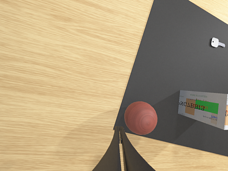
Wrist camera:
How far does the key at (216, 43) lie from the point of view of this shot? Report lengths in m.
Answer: 0.253 m
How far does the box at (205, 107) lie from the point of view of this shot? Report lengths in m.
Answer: 0.182 m
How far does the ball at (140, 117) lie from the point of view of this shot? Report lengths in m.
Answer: 0.160 m
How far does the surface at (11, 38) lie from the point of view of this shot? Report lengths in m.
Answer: 0.169 m
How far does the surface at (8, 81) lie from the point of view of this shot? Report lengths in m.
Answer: 0.169 m
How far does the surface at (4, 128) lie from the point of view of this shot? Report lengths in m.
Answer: 0.170 m
